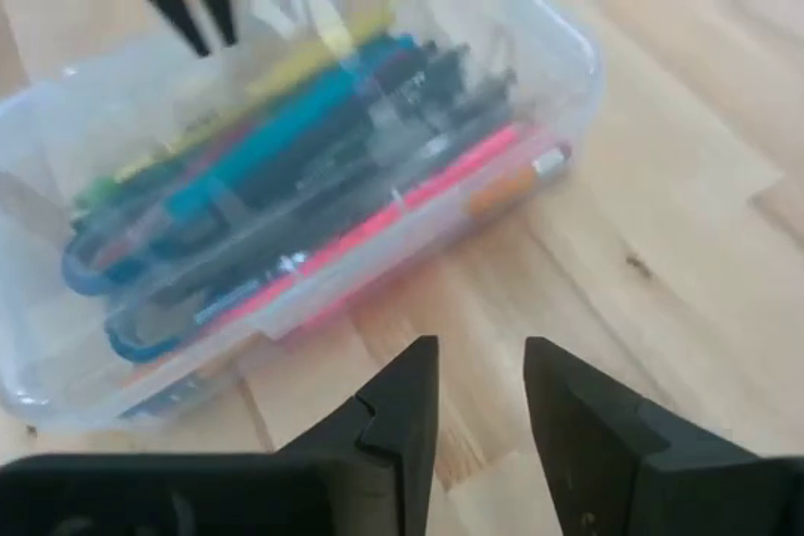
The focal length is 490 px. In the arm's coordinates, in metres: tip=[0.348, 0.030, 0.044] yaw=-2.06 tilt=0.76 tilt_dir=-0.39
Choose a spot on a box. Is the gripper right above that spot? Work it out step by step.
Box: pixel (256, 194)
Going straight down, the gripper lands at: (485, 396)
Gap right in the image ~ -0.087 m
Gap up in the image ~ 0.077 m
Image right, in the arm's axes = (cos(yaw), sin(yaw)) = (cos(-2.06), sin(-2.06)) = (-0.470, -0.883)
Image up, in the arm's axes = (-sin(yaw), cos(yaw)) = (0.883, -0.470)
Move = gap right * image right + gap up * image up = -0.087 * (-0.470, -0.883) + 0.077 * (0.883, -0.470) = (0.109, 0.041) m
Target = tip + move = (0.348, 0.030) + (0.109, 0.041) = (0.457, 0.071) m
Distance to move = sqrt(0.109**2 + 0.041**2) = 0.116 m
Lined up (within 0.02 m)? 0.116 >= 0.02, so no
